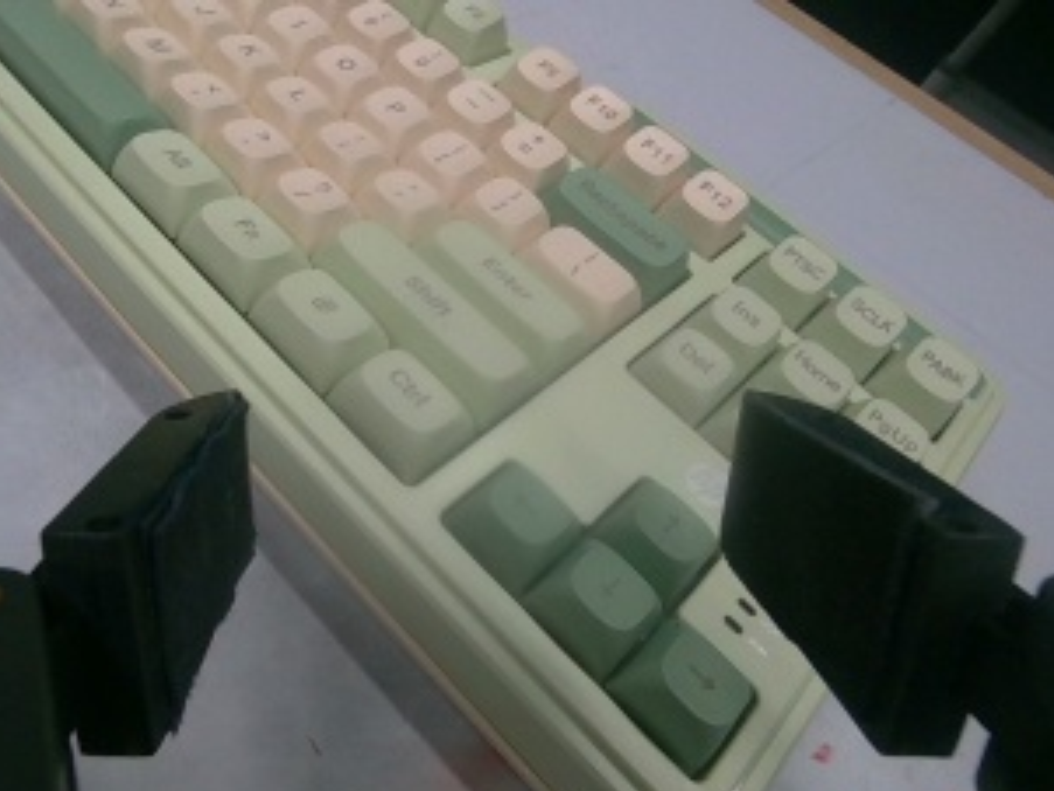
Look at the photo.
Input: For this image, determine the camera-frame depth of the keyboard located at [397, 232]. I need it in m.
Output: 0.16 m
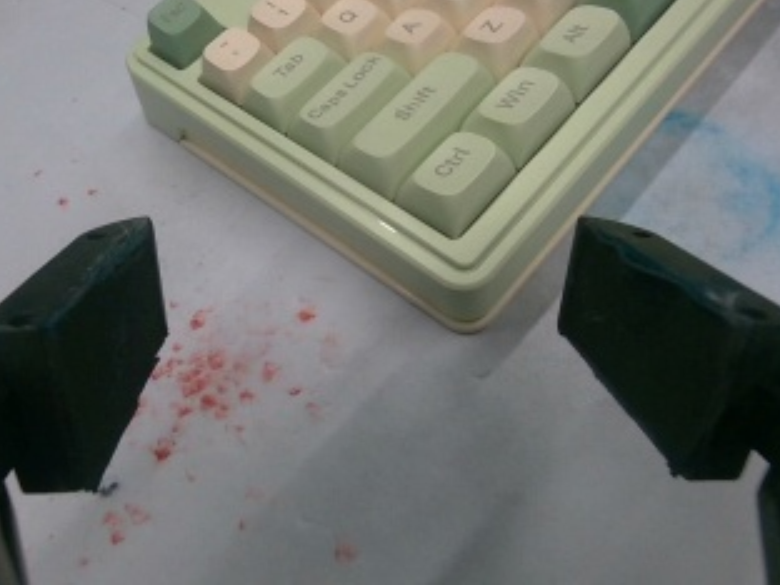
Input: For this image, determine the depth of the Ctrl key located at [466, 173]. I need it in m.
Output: 0.12 m
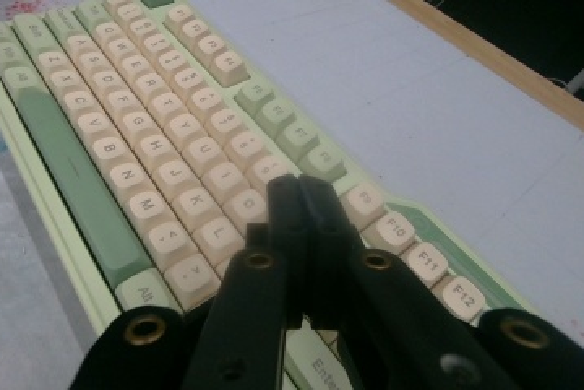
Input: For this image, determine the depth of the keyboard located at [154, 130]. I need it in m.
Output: 0.18 m
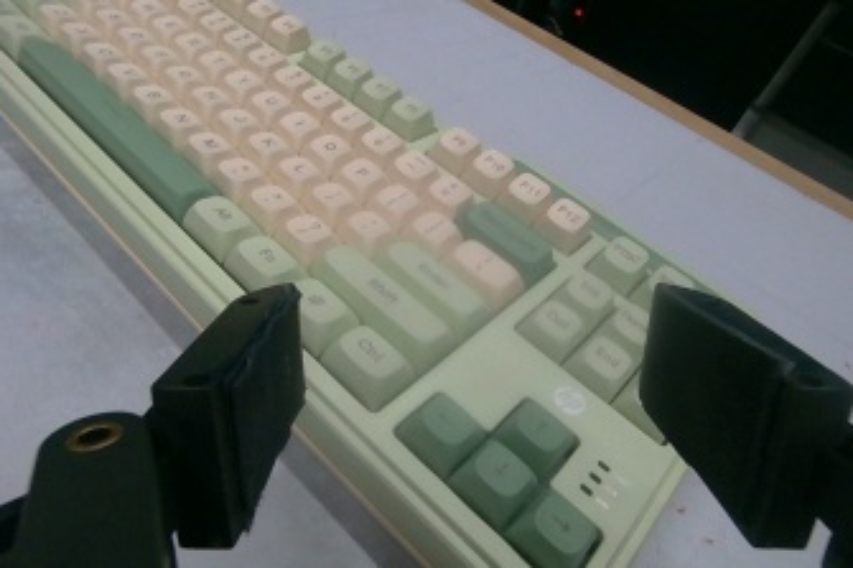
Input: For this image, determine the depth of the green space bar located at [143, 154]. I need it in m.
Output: 0.19 m
